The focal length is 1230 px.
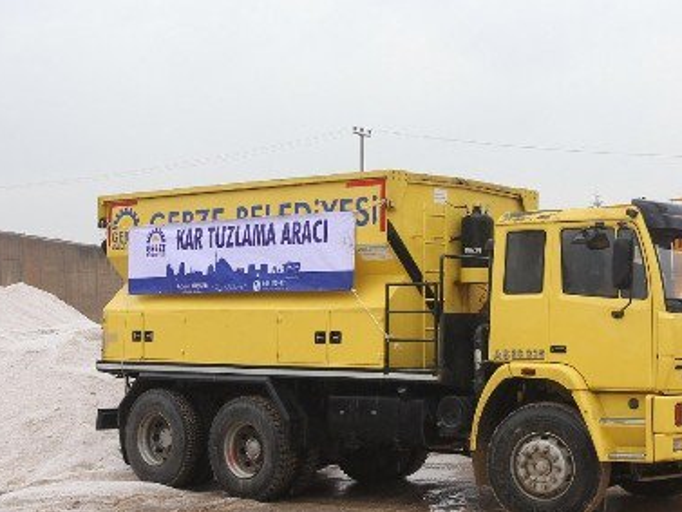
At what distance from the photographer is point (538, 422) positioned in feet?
34.0

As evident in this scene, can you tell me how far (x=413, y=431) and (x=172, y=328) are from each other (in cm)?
328

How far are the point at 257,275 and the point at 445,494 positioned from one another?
299 cm

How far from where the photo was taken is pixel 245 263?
1285 centimetres

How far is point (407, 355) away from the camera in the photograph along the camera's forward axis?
11.5 m

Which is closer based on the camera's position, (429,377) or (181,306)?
(429,377)

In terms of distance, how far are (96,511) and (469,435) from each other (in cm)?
364

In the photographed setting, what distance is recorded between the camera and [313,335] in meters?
12.2

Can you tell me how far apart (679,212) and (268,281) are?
4.32 metres

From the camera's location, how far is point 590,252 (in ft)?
33.4

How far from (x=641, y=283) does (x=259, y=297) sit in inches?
174

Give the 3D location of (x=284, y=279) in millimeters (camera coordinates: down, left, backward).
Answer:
(237, 561, -12438)

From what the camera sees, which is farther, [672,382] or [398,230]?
[398,230]

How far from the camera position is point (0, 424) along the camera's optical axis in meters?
16.4

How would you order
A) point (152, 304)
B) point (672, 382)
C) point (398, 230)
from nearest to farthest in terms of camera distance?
1. point (672, 382)
2. point (398, 230)
3. point (152, 304)

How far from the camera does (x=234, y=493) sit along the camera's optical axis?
1282 centimetres

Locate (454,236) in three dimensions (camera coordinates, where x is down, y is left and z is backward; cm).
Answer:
(-19, -110, -1187)

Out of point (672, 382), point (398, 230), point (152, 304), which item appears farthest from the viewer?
point (152, 304)

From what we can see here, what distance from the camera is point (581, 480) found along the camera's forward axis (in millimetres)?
10094

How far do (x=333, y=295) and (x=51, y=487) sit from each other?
3580 mm

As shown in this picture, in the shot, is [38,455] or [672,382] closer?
[672,382]

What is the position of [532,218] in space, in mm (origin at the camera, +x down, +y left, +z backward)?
(-328, -1653, -10548)

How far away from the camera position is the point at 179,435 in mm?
13365
